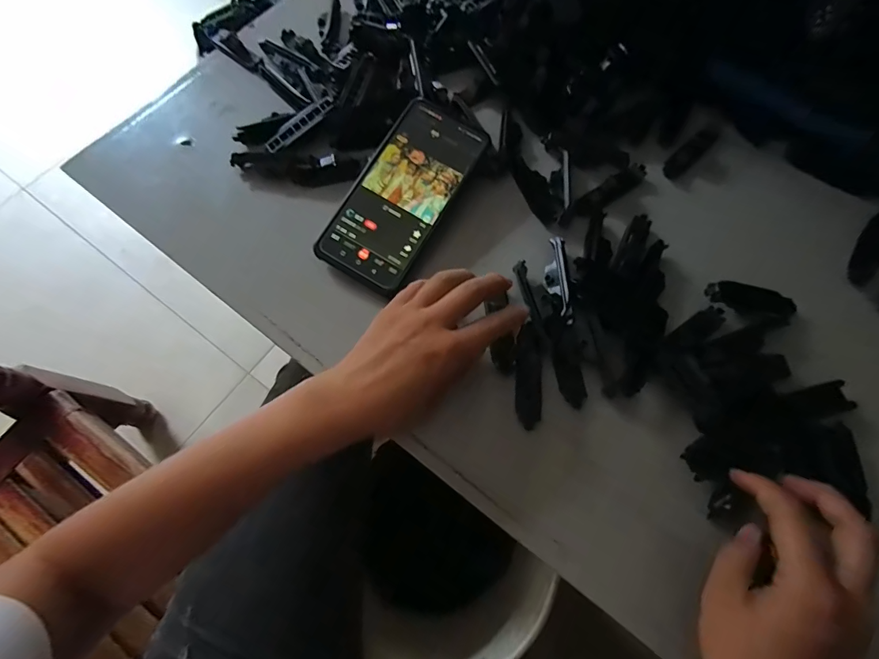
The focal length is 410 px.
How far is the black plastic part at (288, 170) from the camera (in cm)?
37.6
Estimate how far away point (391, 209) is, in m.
0.35
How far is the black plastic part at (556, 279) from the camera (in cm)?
33.4
